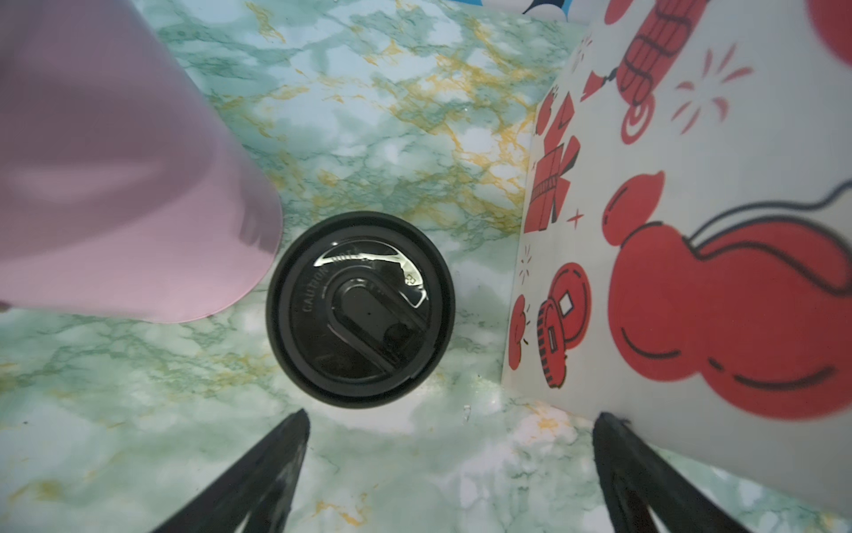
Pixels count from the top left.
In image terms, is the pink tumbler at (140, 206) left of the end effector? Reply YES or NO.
YES.

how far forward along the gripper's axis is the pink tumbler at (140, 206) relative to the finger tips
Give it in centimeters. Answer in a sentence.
Counting only the direction the gripper points, the pink tumbler at (140, 206) is ahead of the jaw tips by 2.6cm.

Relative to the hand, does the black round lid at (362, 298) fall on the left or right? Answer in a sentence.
From the hand's current position, the black round lid at (362, 298) is to the left.

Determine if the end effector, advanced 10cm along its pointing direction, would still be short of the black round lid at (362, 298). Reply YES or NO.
NO.

